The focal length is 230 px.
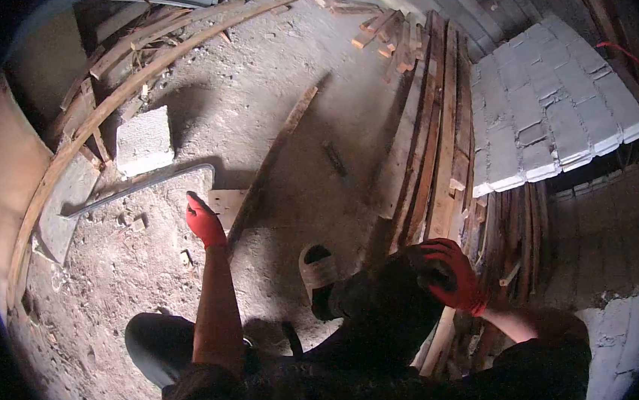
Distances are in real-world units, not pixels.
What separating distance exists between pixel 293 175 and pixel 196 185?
1.068ft

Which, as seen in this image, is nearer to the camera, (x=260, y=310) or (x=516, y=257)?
(x=260, y=310)

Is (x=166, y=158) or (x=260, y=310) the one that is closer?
(x=166, y=158)

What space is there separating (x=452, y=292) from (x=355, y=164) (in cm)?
63.8

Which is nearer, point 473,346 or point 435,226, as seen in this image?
point 435,226

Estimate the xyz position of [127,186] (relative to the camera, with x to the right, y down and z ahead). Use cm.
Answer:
(-60.1, -3.6, 53.5)

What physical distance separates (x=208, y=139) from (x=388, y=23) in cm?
137.7

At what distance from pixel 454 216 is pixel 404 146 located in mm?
438

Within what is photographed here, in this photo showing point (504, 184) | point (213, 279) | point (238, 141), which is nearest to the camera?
point (213, 279)

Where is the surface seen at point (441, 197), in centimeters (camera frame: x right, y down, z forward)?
(49.5, -0.8, 85.1)

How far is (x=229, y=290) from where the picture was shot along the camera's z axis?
39.9 cm

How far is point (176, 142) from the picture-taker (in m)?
0.646

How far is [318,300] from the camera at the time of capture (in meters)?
0.706

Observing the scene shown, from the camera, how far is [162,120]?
0.553 metres

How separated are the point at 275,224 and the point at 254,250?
4.34 inches

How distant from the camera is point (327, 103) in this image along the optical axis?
938mm

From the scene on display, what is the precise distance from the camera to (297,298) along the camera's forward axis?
708mm

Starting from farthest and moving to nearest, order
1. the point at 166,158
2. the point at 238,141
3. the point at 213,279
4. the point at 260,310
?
the point at 238,141 > the point at 260,310 > the point at 166,158 > the point at 213,279

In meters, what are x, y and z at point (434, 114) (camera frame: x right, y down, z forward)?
(0.596, -0.446, 1.041)

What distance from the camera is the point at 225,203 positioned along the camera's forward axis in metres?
0.647

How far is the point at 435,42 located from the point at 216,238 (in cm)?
192.5

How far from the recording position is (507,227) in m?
1.079

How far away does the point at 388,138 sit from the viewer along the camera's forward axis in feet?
3.153
